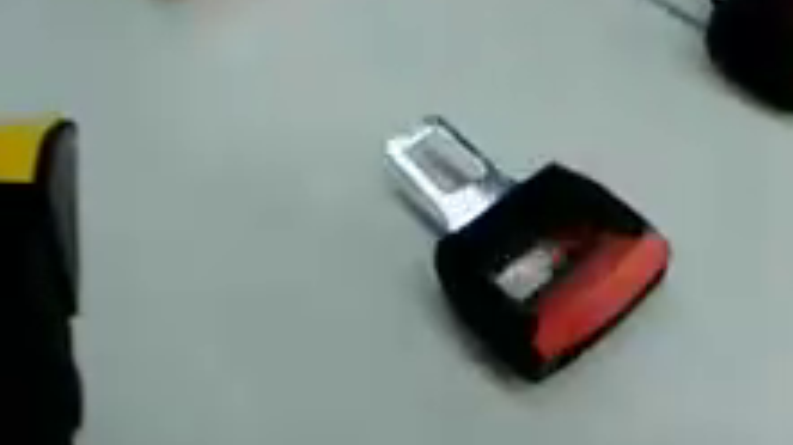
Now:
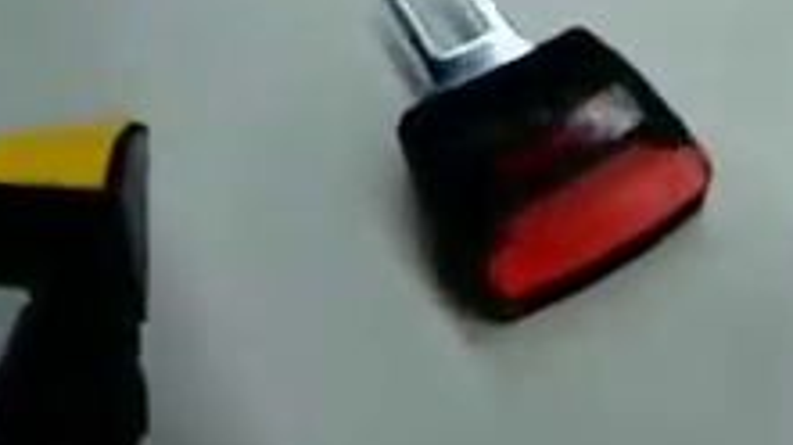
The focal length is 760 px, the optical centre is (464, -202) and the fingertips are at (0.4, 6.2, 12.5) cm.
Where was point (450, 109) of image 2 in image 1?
[475, 229]
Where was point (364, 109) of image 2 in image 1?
[388, 244]
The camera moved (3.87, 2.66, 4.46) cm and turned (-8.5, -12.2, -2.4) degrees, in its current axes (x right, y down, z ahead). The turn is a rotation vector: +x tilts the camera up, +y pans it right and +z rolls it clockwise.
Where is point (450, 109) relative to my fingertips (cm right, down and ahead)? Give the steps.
Match in image 1: (475, 229)
Lens distortion: noticeable, but triangulation still works here
With the camera's turn undone = (475, 229) rotated by (8.5, 12.2, 2.4) degrees = (618, 102)
Shift in x = 618 − 450 = 168 px
Pixels from centre = 618 − 464 = 154 px
Depth = (focal length × move right − pixels from centre × move ahead) ÷ shift = (760 × 3.87 − 154 × 4.46) ÷ 168 = (2941.2 − 686.84) ÷ 168 = 2254.36 ÷ 168 = 13.4 cm
Right of the camera ≈ -0.3 cm
Down from the camera ≈ 5.8 cm
From the fingertips = (right, down, depth) − fingertips = (-0.3, 5.8, 13.4) − (0.4, 6.2, 12.5) = (-0.7, -0.4, 0.9) cm
Between the fingers? maybe
